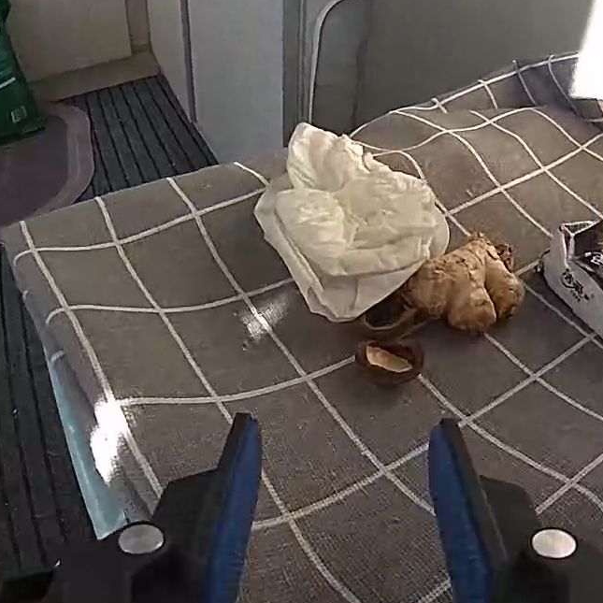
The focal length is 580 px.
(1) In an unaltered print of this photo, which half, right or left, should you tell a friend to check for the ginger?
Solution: Right.
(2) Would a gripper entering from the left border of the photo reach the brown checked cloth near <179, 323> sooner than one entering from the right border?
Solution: Yes.
